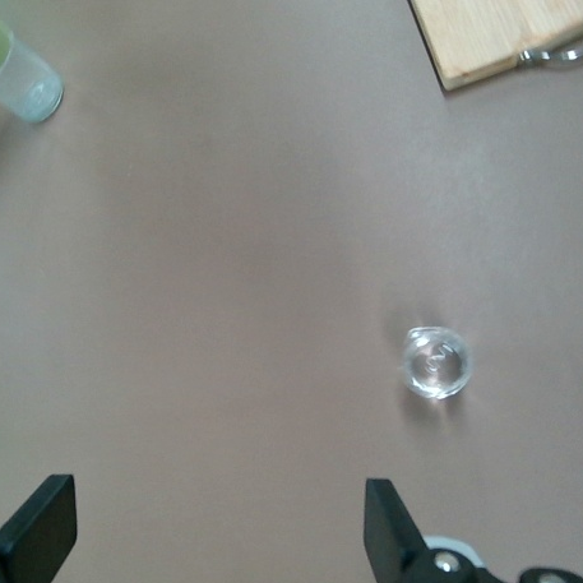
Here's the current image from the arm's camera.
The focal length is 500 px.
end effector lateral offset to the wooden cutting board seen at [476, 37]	20.3 centimeters right
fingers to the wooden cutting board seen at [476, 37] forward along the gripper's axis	29.0 centimeters
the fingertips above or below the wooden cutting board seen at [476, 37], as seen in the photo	below
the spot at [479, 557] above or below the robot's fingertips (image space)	below
